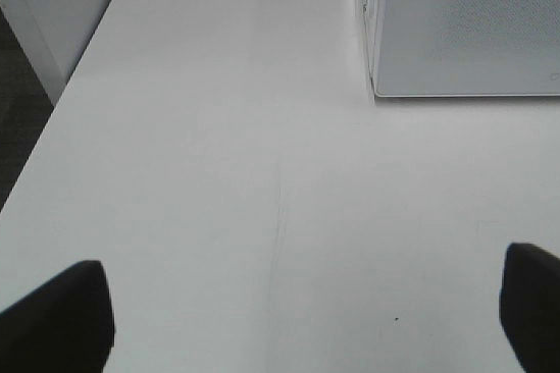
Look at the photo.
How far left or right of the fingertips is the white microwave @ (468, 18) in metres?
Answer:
Right: 0.152 meters.
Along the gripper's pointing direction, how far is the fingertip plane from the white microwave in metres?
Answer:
0.378 meters.
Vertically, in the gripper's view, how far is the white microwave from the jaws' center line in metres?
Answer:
Up: 0.033 meters.
